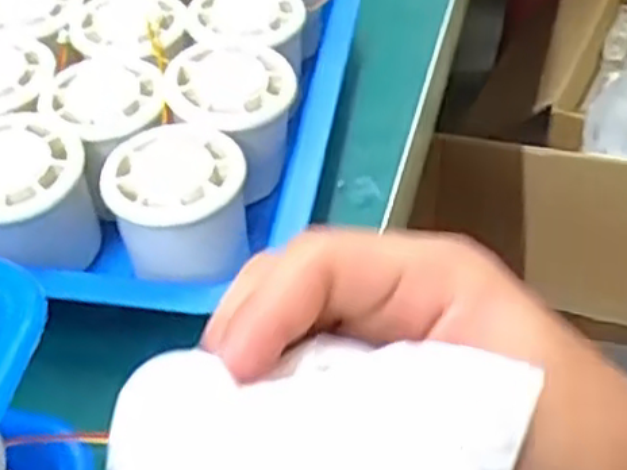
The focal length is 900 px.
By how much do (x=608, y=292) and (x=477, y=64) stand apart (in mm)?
669

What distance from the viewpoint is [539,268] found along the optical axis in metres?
0.926

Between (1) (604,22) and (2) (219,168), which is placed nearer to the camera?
(2) (219,168)

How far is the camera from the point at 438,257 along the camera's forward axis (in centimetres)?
22.9

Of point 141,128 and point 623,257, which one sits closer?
point 141,128

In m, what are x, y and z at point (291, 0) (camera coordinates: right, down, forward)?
(-0.011, -0.113, 0.432)

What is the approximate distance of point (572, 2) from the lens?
1248 mm

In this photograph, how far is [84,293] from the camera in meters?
0.345

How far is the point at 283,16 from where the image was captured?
0.428 metres

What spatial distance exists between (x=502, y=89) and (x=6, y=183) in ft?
3.914

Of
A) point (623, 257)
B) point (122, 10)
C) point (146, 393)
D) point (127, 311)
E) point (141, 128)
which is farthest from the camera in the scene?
point (623, 257)

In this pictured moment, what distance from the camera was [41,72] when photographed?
40.7 cm

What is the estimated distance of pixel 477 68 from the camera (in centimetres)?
150.0

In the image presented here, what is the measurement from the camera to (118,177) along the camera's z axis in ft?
1.173

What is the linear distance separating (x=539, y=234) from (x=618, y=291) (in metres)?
0.096

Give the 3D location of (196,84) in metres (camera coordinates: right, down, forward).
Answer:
(-0.051, -0.065, 0.387)

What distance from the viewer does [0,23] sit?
440mm

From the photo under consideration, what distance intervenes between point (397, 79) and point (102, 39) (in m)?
0.171

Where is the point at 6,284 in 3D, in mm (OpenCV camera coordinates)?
(-98, 16, 282)

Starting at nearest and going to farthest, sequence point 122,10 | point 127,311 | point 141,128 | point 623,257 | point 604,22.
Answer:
point 127,311, point 141,128, point 122,10, point 623,257, point 604,22

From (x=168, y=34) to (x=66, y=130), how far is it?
0.084 meters

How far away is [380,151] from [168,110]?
0.390 feet

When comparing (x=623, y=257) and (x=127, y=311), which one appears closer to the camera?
(x=127, y=311)
